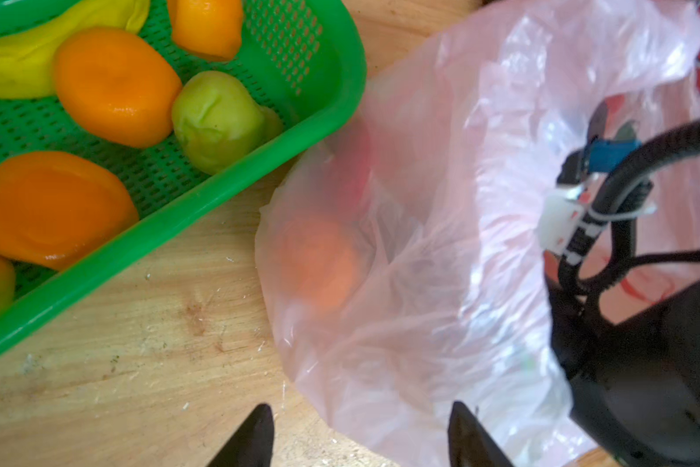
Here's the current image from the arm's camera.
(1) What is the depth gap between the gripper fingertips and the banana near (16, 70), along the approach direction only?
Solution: The along-axis distance from the fingertips to the banana near (16, 70) works out to 17.2 cm.
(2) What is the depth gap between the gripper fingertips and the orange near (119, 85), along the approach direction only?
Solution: The along-axis distance from the fingertips to the orange near (119, 85) works out to 16.5 cm.
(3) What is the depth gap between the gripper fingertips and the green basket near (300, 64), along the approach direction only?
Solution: The along-axis distance from the fingertips to the green basket near (300, 64) works out to 24.6 cm.
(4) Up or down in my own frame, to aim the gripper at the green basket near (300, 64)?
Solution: For pointing at the green basket near (300, 64), the required vertical shift in the end effector's frame is up.
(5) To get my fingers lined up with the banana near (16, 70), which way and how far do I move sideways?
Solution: The left/right displacement of the banana near (16, 70) relative to the tool tip is 23.0 cm left.
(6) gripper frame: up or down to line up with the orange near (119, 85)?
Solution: To aim directly at the orange near (119, 85), the end effector must shift, in its own frame, up.
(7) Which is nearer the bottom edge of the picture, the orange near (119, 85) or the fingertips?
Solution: The fingertips are closer to the bottom edge than the orange near (119, 85).
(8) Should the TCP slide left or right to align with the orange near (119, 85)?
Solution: Relative to the end effector, the orange near (119, 85) falls on the left.
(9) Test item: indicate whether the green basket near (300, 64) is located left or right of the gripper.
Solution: To grasp the green basket near (300, 64), the jaws have to slide left.
